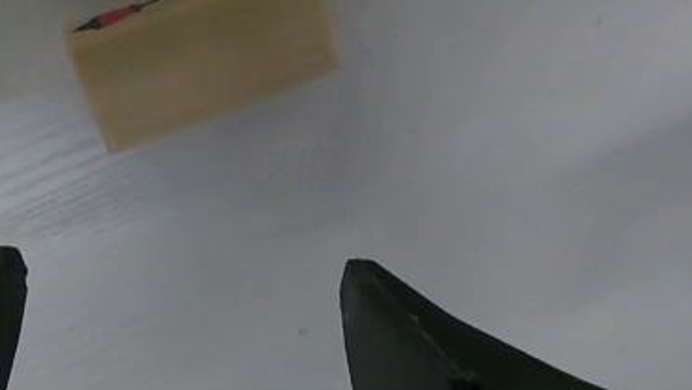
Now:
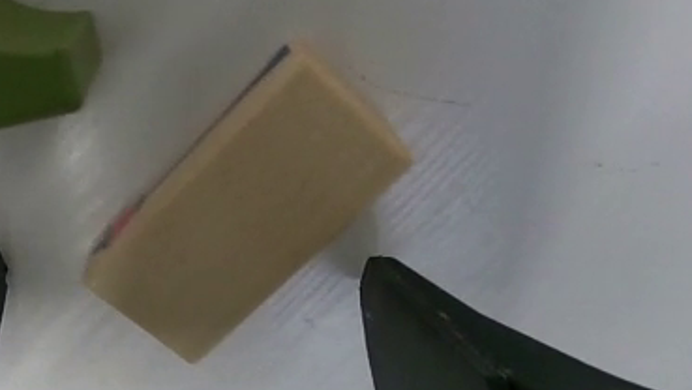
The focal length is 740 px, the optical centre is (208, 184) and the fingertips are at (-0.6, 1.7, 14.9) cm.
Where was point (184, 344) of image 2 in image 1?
[115, 131]
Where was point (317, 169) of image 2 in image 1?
[280, 42]
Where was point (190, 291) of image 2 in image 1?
[144, 92]
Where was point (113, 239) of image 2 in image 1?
[104, 25]
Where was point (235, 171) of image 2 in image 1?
[227, 16]
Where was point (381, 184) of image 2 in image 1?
[312, 73]
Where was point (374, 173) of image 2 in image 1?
[312, 63]
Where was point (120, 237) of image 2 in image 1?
[111, 27]
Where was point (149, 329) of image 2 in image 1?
[94, 107]
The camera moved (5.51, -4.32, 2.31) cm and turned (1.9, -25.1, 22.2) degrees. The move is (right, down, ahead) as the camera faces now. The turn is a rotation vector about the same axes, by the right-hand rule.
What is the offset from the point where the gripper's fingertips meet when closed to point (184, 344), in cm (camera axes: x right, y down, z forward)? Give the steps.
Same point in image 1: (115, 131)
Lens distortion: small
Without the rotation = (115, 131) rotated by (-1.9, 25.1, -22.2) degrees = (430, 130)
Disparity in x = 430 - 184 = 246 px
Pixels from centre = 430 - 208 = 222 px
Depth = (focal length * move right - pixels from centre * move ahead) / disparity = (740 * 5.51 - 222 * 2.31) / 246 = (4077.4 - 512.82) / 246 = 3564.58 / 246 = 14.5 cm
Right of the camera = (x - centre x) * depth / focal length = (184 - 208) * 14.5 / 740 = -0.5 cm
Down from the camera = (y - centre y) * depth / focal length = (344 - 184) * 14.5 / 740 = 3.1 cm
From the fingertips = (right, down, depth) - fingertips = (-0.5, 3.1, 14.5) - (-0.6, 1.7, 14.9) = (0.1, 1.4, -0.4) cm
Between the fingers? yes
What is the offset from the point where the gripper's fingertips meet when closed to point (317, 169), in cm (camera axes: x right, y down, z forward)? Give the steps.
Same point in image 1: (280, 42)
Lens distortion: small
Without the rotation = (280, 42) rotated by (-1.9, 25.1, -22.2) degrees = (568, -37)
Disparity in x = 568 - 317 = 251 px
Pixels from centre = 568 - 208 = 360 px
Depth = (focal length * move right - pixels from centre * move ahead) / disparity = (740 * 5.51 - 360 * 2.31) / 251 = (4077.4 - 831.6) / 251 = 3245.8 / 251 = 12.9 cm
Right of the camera = (x - centre x) * depth / focal length = (317 - 208) * 12.9 / 740 = 1.9 cm
Down from the camera = (y - centre y) * depth / focal length = (169 - 184) * 12.9 / 740 = -0.3 cm
From the fingertips = (right, down, depth) - fingertips = (1.9, -0.3, 12.9) - (-0.6, 1.7, 14.9) = (2.5, -2.0, -2.0) cm
Between the fingers? no
